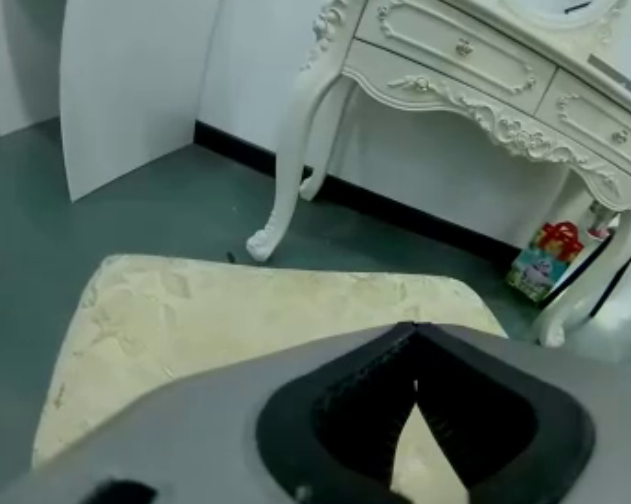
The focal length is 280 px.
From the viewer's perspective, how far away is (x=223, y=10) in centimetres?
83.2

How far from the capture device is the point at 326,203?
111.2 cm

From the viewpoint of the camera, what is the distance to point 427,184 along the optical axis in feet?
3.225

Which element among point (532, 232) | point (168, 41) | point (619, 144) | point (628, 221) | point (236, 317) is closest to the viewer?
point (236, 317)

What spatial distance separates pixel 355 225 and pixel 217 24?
942mm

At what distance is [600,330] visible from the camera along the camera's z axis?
0.840 m

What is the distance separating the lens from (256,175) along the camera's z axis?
114.3 centimetres

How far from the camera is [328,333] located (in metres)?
0.194

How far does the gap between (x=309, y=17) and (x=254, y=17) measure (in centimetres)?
21.7

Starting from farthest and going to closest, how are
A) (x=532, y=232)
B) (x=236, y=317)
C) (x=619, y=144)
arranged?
(x=532, y=232), (x=619, y=144), (x=236, y=317)

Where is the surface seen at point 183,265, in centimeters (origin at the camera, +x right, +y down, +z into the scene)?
(-9.7, 1.2, 21.3)

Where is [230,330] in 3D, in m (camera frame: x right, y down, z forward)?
(-0.053, 0.049, 0.183)

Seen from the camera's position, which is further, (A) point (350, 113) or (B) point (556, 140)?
(A) point (350, 113)

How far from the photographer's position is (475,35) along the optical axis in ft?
1.091

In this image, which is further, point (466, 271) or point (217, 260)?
point (466, 271)

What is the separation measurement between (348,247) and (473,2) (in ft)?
2.573

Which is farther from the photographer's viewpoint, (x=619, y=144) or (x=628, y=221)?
(x=628, y=221)

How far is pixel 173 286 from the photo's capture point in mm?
196

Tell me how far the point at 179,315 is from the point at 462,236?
1.111 m

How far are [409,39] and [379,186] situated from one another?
2.257ft

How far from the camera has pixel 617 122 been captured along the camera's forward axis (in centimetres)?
30.7

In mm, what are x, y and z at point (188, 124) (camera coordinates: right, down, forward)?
(-555, -495, 1105)

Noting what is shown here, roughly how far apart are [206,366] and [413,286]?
0.173 metres
